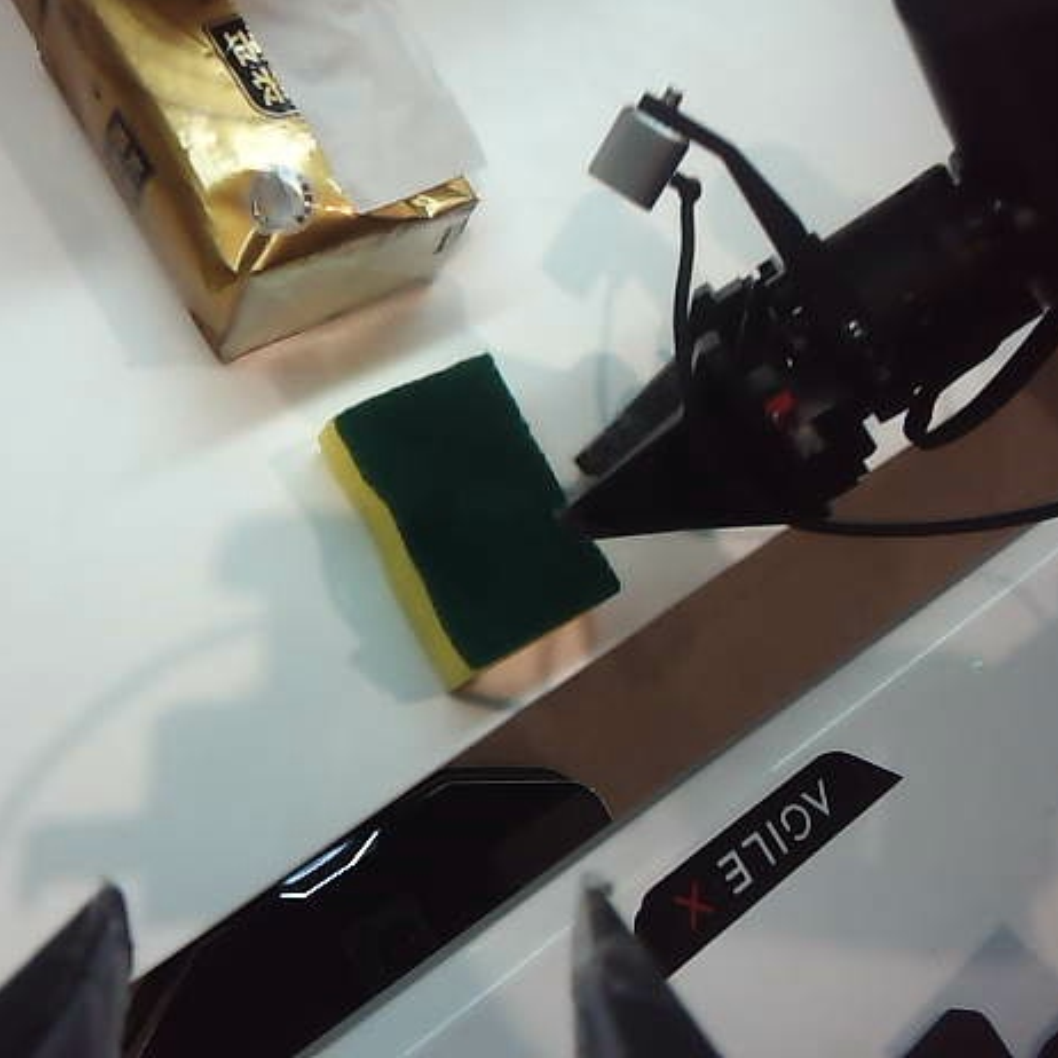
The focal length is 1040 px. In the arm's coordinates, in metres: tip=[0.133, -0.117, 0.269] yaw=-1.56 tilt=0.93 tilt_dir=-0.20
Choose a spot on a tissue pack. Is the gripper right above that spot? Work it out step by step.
Tissue pack: pixel (220, 175)
Where the gripper would land: (187, 939)
Gap right in the image ≈ -0.021 m (measured in the arm's xy plane; from this camera angle, the point appears right of the landing spot)
Gap up in the image ≈ 0.230 m
Image right, in the arm's axes = (cos(yaw), sin(yaw)) = (cos(-1.56), sin(-1.56)) = (0.011, -1.000)
Image up, in the arm's axes = (-sin(yaw), cos(yaw)) = (1.000, 0.011)
Move = gap right × image right + gap up × image up = -0.021 × (0.011, -1.000) + 0.230 × (1.000, 0.011) = (0.230, 0.024) m
New position = tip + move = (0.133, -0.117) + (0.230, 0.024) = (0.363, -0.093) m
Distance to move = √(0.230² + 0.024²) = 0.231 m
Lined up (within 0.02 m)? 0.231 ≥ 0.02, so no
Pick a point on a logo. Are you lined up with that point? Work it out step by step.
Logo: pixel (761, 850)
Where the gripper would land: (187, 939)
Gap right in the image ≈ 0.208 m
Gap up in the image ≈ 0.036 m
Image right, in the arm's axes = (cos(yaw), sin(yaw)) = (cos(-1.56), sin(-1.56)) = (0.011, -1.000)
Image up, in the arm's axes = (-sin(yaw), cos(yaw)) = (1.000, 0.011)
Move = gap right × image right + gap up × image up = 0.208 × (0.011, -1.000) + 0.036 × (1.000, 0.011) = (0.038, -0.208) m
New position = tip + move = (0.133, -0.117) + (0.038, -0.208) = (0.171, -0.325) m
Distance to move = √(0.038² + (-0.208)²) = 0.211 m
Lined up (within 0.02 m)? 0.211 ≥ 0.02, so no
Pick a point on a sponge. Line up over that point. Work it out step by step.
Sponge: pixel (440, 463)
Where the gripper would land: (187, 939)
Gap right in the image ≈ 0.068 m
Gap up in the image ≈ 0.157 m
Image right, in the arm's axes = (cos(yaw), sin(yaw)) = (cos(-1.56), sin(-1.56)) = (0.011, -1.000)
Image up, in the arm's axes = (-sin(yaw), cos(yaw)) = (1.000, 0.011)
Move = gap right × image right + gap up × image up = 0.068 × (0.011, -1.000) + 0.157 × (1.000, 0.011) = (0.158, -0.066) m
New position = tip + move = (0.133, -0.117) + (0.158, -0.066) = (0.291, -0.183) m
Distance to move = √(0.158² + (-0.066)²) = 0.171 m
Lined up to begin with (within 0.02 m)? 0.171 ≥ 0.02, so no
